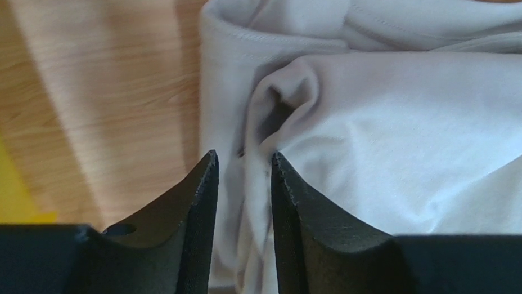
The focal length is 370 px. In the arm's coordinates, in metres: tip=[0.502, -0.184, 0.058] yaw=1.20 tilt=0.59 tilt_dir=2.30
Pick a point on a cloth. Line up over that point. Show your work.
Cloth: at (417, 90)
Where the gripper would land: (232, 139)
Error right in the image ≈ 0.076 m
Error up in the image ≈ 0.025 m
Image right, in the arm's axes = (cos(yaw), sin(yaw)) = (cos(1.20), sin(1.20)) = (0.362, 0.932)
Image up, in the arm's axes = (-sin(yaw), cos(yaw)) = (-0.932, 0.362)
Move = error right × image right + error up × image up = 0.076 × (0.362, 0.932) + 0.025 × (-0.932, 0.362) = (0.004, 0.080) m
Target = tip + move = (0.502, -0.184) + (0.004, 0.080) = (0.506, -0.104) m
Length of the move = √(0.004² + 0.080²) = 0.080 m
Already lined up (within 0.02 m)? 0.080 ≥ 0.02, so no
